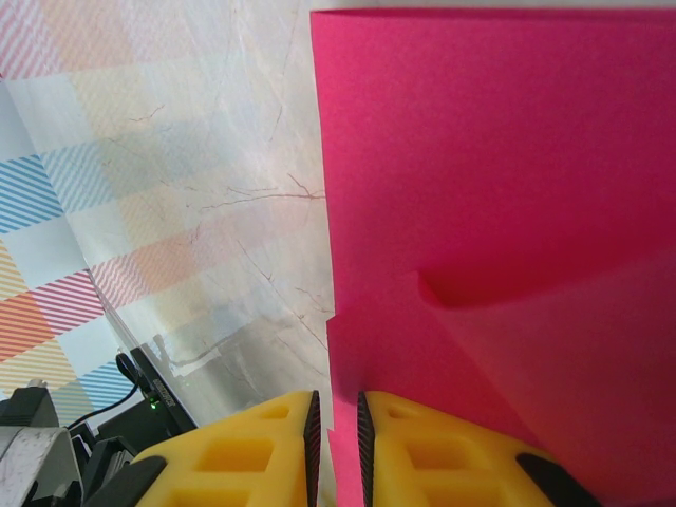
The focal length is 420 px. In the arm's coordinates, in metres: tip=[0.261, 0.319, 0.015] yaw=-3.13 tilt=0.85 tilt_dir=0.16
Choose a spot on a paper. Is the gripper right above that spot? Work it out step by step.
Paper: pixel (499, 143)
Where the gripper would land: (363, 393)
Error right in the image ≈ 0.021 m
Error up in the image ≈ 0.064 m
Image right, in the arm's axes = (cos(yaw), sin(yaw)) = (cos(-3.13), sin(-3.13)) = (-1.000, -0.012)
Image up, in the arm's axes = (-sin(yaw), cos(yaw)) = (0.012, -1.000)
Move = error right * image right + error up * image up = 0.021 * (-1.000, -0.012) + 0.064 * (0.012, -1.000) = (-0.020, -0.064) m
Goal = tip + move = (0.261, 0.319) + (-0.020, -0.064) = (0.241, 0.255) m
Distance to move = sqrt((-0.020)^2 + (-0.064)^2) = 0.067 m
Lined up (within 0.02 m)? 0.067 >= 0.02, so no
